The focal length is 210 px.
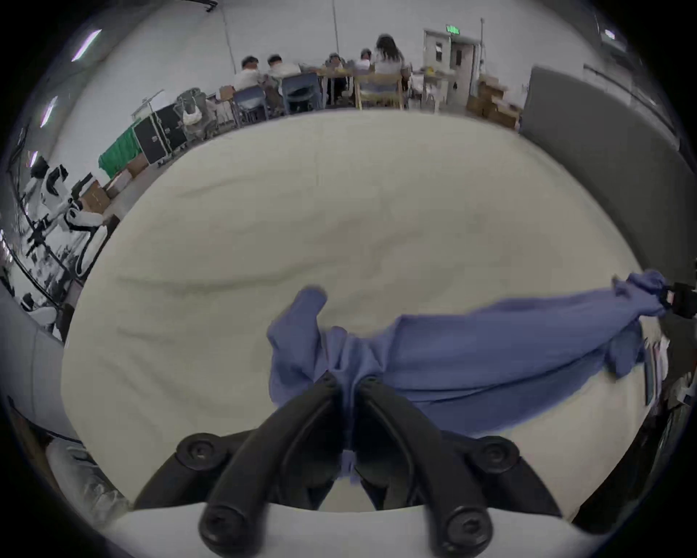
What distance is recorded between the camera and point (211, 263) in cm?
27.2

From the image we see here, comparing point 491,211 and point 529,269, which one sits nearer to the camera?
point 529,269

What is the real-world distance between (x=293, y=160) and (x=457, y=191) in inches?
15.30

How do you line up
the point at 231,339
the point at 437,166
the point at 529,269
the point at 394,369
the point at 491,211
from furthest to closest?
the point at 437,166 > the point at 491,211 > the point at 529,269 > the point at 231,339 > the point at 394,369

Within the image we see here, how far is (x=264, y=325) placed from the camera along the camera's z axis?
0.213 metres

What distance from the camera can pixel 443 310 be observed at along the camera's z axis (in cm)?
21.0

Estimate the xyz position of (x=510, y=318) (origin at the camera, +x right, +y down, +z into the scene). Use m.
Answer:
(0.147, 0.035, 0.148)

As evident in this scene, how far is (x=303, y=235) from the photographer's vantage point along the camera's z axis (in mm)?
289

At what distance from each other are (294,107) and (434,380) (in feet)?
11.213

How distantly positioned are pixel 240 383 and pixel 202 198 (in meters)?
0.455

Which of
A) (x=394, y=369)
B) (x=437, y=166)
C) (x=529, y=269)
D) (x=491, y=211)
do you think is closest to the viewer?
(x=394, y=369)

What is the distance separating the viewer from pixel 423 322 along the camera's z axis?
6.29 inches

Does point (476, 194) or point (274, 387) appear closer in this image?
point (274, 387)

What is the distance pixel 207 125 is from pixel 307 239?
143.88 inches

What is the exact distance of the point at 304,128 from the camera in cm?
65.1

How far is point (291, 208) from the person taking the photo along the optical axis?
32.9cm

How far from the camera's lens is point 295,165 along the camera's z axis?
0.431 m

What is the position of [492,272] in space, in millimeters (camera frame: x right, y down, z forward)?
(191, -10, 233)

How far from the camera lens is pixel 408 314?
0.212 meters

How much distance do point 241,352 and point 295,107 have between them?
3.358 meters

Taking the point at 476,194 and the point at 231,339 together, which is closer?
the point at 231,339

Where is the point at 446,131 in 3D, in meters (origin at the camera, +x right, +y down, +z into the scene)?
(0.358, -0.546, 0.576)
